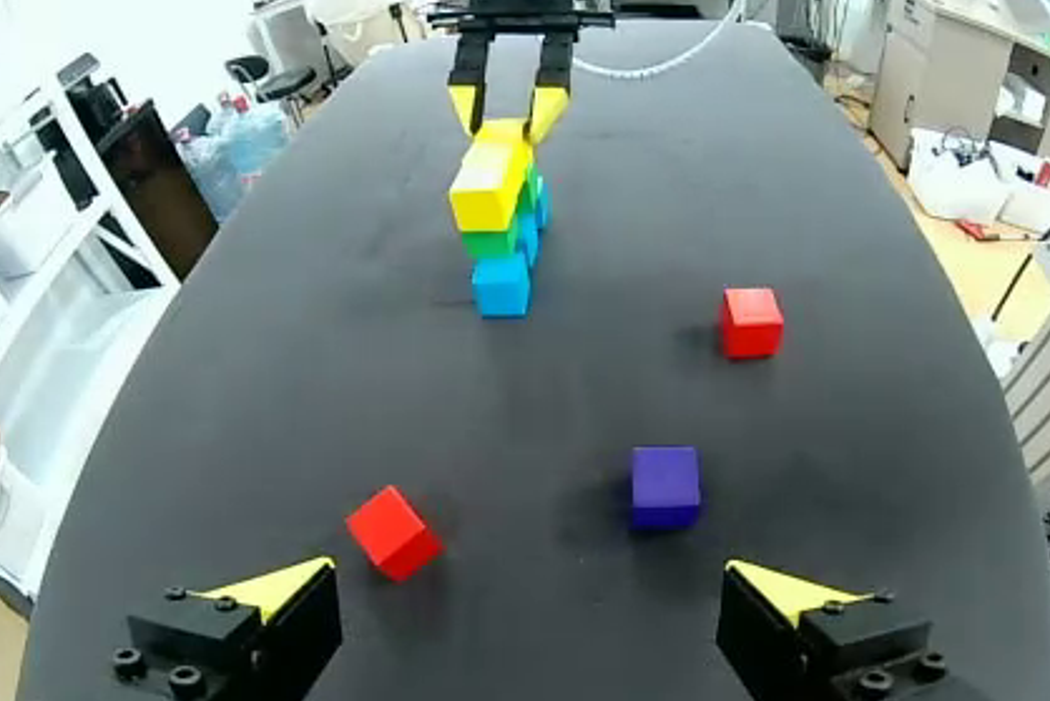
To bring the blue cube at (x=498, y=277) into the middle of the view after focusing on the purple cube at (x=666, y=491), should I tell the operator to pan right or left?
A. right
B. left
B.
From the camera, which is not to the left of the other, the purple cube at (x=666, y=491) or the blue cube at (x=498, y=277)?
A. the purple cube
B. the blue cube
A.
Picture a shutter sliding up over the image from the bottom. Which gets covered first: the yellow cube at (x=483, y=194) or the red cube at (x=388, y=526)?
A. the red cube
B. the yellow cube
A.
